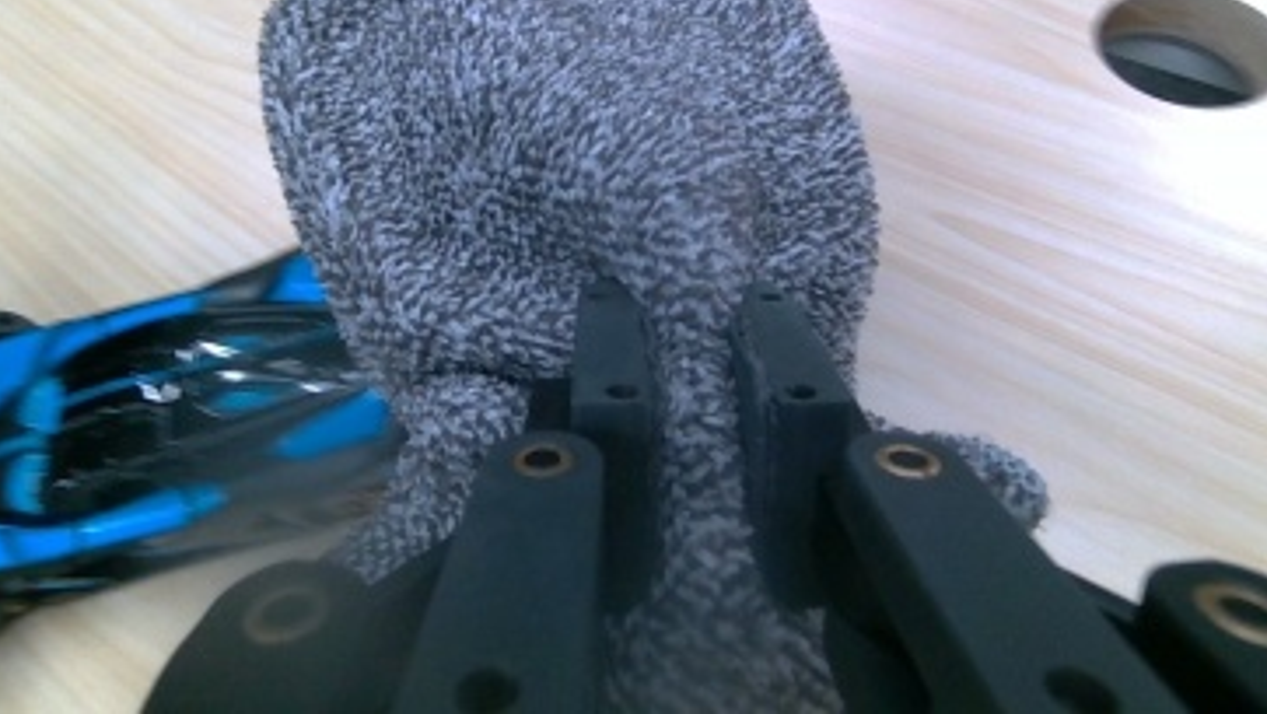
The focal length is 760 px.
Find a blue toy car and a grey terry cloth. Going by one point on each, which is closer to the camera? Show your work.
Blue toy car: pixel (131, 439), depth ~ 16.9 cm
Grey terry cloth: pixel (558, 103), depth ~ 11.4 cm
Compare the depths: 11.4 < 16.9
Closer: grey terry cloth
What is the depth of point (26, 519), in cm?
16.8
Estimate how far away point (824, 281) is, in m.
0.119
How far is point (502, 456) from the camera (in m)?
0.071
